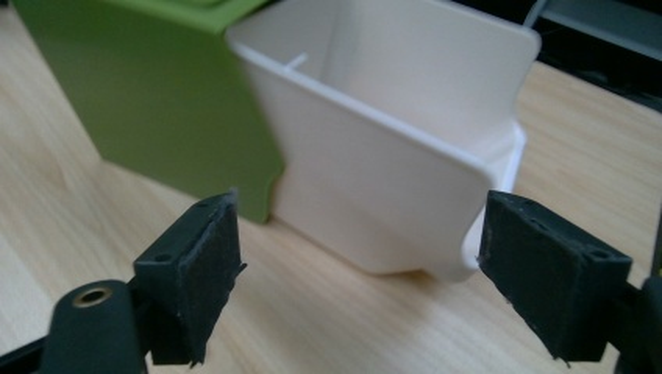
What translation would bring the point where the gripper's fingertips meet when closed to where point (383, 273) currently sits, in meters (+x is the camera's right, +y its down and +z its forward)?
(0.025, 0.049, 0.102)

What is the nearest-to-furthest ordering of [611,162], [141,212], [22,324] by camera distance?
1. [22,324]
2. [141,212]
3. [611,162]

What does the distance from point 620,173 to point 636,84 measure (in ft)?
7.458

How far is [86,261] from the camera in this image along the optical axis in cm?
20.0

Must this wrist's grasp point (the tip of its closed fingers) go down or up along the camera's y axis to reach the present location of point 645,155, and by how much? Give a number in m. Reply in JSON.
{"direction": "up", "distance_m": 0.040}

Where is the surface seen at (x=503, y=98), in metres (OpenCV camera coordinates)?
(0.125, -0.064, 0.245)

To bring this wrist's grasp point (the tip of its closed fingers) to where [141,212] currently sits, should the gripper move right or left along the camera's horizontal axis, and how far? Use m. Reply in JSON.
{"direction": "left", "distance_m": 0.135}

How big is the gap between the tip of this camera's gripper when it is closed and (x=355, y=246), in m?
0.102

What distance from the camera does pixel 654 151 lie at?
0.358m

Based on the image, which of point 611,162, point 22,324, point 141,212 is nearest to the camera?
point 22,324

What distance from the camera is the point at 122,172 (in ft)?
0.805

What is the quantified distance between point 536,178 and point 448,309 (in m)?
0.167

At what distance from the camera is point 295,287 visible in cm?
20.8

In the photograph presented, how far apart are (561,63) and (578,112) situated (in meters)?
2.088

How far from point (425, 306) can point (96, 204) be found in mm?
225

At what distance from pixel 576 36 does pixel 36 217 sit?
2.681 meters

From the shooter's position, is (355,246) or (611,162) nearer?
(355,246)

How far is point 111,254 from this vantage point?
20.5 cm

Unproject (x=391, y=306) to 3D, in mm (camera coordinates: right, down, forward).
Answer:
(37, 74, 208)

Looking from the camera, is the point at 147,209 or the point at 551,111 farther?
the point at 551,111

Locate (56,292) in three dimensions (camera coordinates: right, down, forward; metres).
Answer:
(-0.153, 0.059, 0.188)

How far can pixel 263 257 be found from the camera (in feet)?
0.713

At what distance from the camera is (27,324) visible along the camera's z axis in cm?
17.6

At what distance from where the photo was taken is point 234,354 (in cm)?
18.0

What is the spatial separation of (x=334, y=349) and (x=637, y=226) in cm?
27.8

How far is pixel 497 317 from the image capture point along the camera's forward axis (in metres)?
0.213

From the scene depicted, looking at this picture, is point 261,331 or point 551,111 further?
point 551,111
